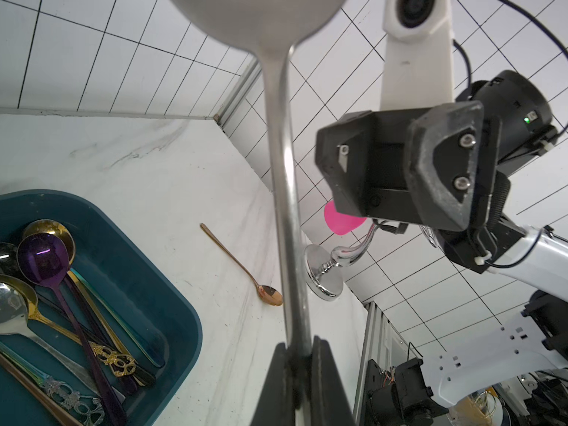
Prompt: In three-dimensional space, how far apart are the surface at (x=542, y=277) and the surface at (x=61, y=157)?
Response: 24.8 inches

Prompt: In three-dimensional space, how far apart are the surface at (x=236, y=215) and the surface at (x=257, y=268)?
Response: 5.1 inches

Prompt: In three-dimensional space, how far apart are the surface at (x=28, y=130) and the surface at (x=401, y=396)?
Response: 28.7 inches

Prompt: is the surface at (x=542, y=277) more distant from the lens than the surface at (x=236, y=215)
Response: no

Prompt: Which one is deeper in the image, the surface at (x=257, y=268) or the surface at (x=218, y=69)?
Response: the surface at (x=218, y=69)

